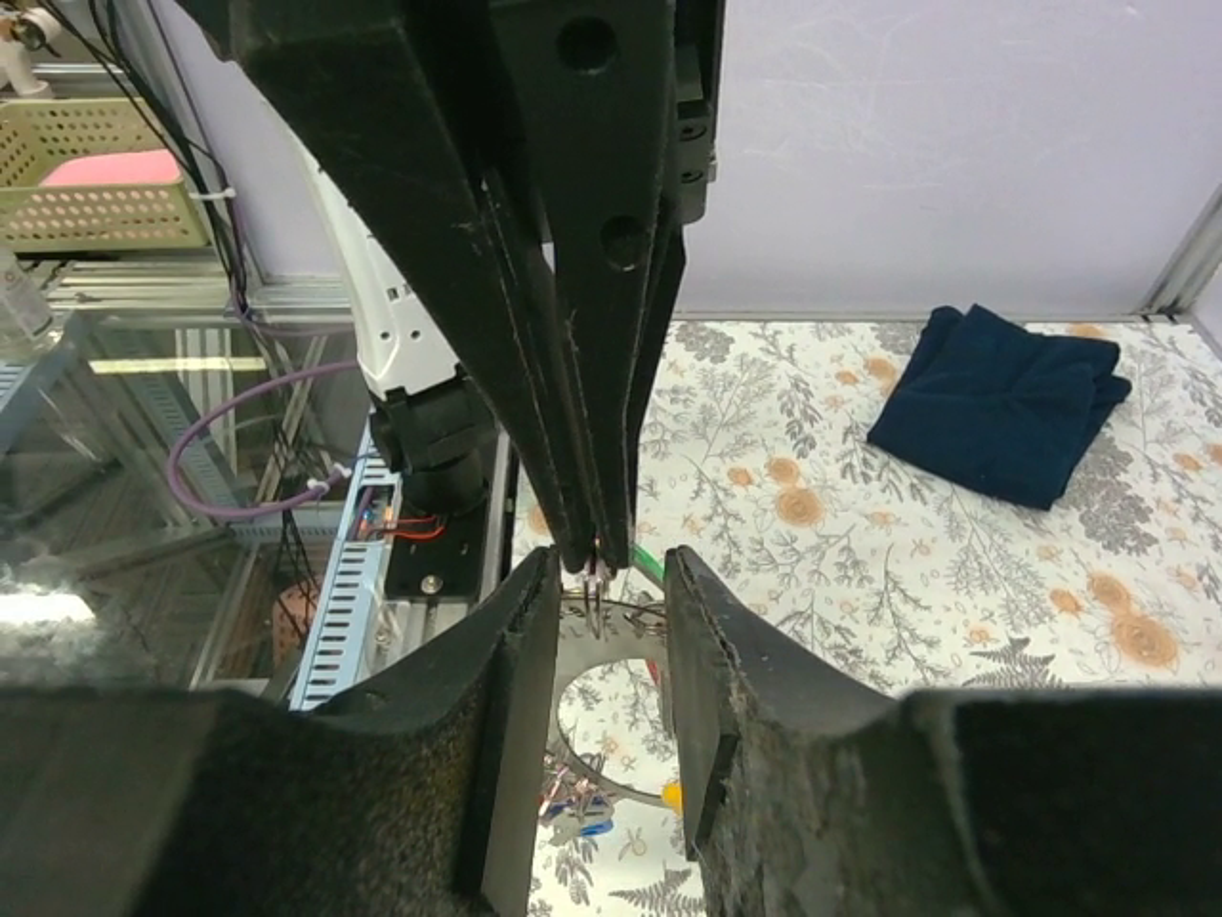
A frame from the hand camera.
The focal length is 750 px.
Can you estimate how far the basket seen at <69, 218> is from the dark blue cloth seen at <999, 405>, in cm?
Estimated: 98.0 cm.
